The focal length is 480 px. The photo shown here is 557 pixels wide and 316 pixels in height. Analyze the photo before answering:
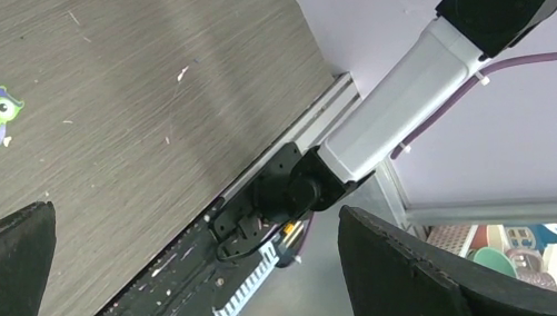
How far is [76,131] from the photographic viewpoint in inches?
18.69

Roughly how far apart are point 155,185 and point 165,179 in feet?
0.05

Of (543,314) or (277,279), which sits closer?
(543,314)

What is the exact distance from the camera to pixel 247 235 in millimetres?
621

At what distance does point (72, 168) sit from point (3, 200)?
0.249 feet

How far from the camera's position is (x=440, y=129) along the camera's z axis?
825 millimetres

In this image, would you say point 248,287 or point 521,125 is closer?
point 248,287

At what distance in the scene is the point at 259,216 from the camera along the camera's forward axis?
0.64 m

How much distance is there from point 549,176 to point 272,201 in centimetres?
44.6

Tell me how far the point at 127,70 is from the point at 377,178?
0.51 m

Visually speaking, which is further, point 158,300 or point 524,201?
point 524,201

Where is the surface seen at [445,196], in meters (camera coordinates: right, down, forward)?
(0.287, 0.067, 0.897)

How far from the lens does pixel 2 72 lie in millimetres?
424

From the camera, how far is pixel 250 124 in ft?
2.20

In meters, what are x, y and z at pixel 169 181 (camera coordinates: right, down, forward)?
(-0.129, 0.028, 0.556)

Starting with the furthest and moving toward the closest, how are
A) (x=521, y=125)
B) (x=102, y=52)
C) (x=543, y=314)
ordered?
1. (x=521, y=125)
2. (x=102, y=52)
3. (x=543, y=314)

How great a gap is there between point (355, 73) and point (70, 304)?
60.6 cm

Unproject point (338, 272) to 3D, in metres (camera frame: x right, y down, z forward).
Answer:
(0.090, 0.177, 0.770)

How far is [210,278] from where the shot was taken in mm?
581

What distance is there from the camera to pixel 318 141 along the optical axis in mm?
778

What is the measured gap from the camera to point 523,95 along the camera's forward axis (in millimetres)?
734

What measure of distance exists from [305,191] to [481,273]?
0.46m

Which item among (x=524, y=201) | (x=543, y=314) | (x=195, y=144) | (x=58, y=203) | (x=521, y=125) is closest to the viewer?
(x=543, y=314)
